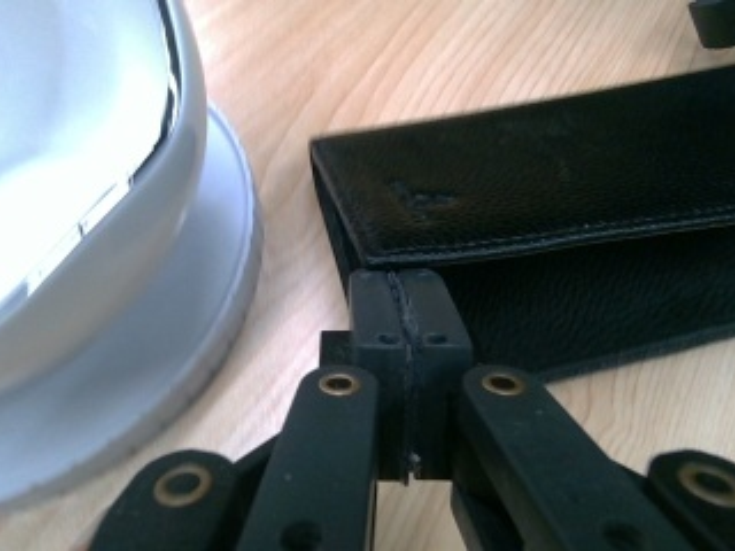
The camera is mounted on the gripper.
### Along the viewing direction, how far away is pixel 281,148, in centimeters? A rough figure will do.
Estimated at 19 centimeters.

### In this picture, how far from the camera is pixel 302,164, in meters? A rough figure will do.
I'd say 0.18 meters.

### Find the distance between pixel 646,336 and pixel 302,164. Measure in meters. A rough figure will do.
Looks like 0.13 meters.

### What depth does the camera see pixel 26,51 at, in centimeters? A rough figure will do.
Its depth is about 15 centimeters.

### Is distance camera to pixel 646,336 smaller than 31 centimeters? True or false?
True.

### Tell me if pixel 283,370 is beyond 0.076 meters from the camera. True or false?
True.

